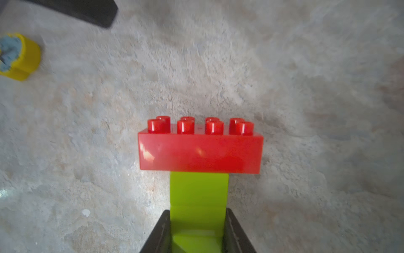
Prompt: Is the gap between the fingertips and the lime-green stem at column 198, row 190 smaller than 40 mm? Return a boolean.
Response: True

